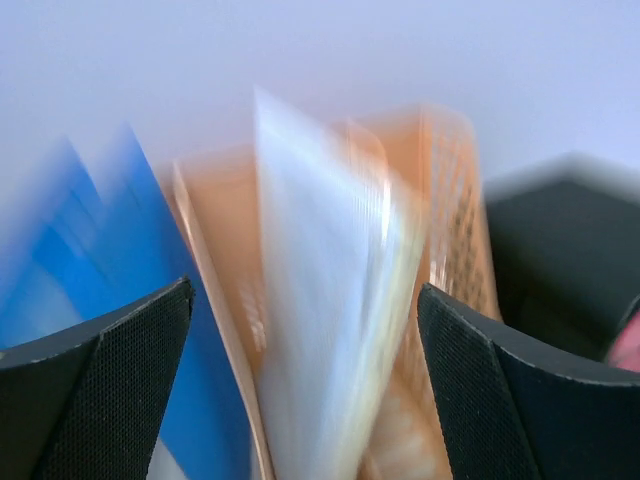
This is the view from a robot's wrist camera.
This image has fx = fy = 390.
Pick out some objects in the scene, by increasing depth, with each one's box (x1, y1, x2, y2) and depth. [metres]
1. pink object: [609, 312, 640, 372]; 0.295 m
2. black object: [487, 172, 640, 360]; 0.367 m
3. brown cardboard box: [173, 109, 499, 479]; 0.394 m

